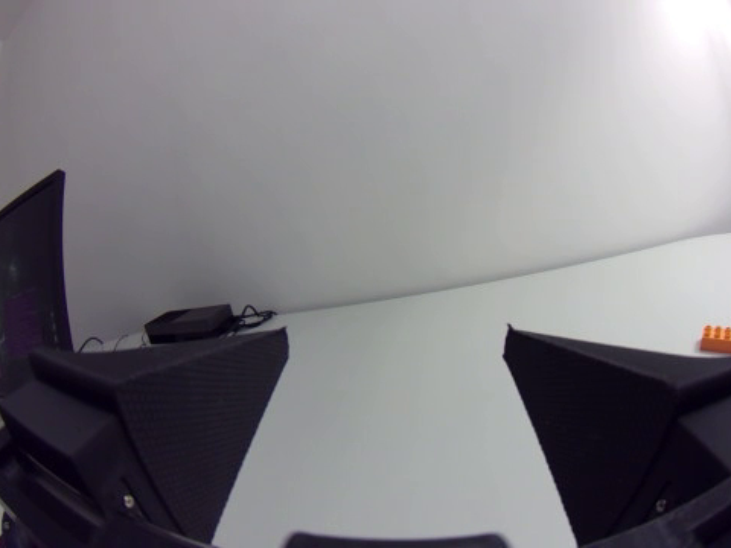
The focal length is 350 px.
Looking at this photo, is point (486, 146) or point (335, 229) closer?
point (486, 146)

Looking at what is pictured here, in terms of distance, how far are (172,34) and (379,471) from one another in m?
1.114

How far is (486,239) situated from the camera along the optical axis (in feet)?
2.457

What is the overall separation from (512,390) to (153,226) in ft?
3.204

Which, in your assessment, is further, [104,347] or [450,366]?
[104,347]

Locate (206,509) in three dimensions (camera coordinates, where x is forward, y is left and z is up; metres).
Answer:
(0.063, 0.040, -0.057)

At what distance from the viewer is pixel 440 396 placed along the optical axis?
1.297 feet

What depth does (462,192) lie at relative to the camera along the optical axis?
72.8cm

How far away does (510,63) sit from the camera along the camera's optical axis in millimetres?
624

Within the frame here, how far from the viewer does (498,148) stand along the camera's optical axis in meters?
0.688

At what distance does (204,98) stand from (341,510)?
91.0cm

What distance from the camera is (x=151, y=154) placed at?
80.8cm

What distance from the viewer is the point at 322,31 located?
2.172 ft

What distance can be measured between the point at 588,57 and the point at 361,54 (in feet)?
1.823

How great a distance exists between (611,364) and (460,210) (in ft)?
2.368

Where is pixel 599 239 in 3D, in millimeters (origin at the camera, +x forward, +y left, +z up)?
(704, -570, 75)

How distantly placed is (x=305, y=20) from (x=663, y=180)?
1002mm

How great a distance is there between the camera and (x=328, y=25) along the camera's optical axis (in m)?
0.656

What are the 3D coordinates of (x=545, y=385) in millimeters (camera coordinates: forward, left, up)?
(79, -47, -30)

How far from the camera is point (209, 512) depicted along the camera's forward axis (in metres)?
0.064

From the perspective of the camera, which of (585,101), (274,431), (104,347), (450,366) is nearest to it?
(274,431)

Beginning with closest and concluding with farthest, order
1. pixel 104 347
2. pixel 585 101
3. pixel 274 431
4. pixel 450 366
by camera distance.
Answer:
pixel 274 431 < pixel 450 366 < pixel 585 101 < pixel 104 347

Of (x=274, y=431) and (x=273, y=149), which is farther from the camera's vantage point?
(x=273, y=149)
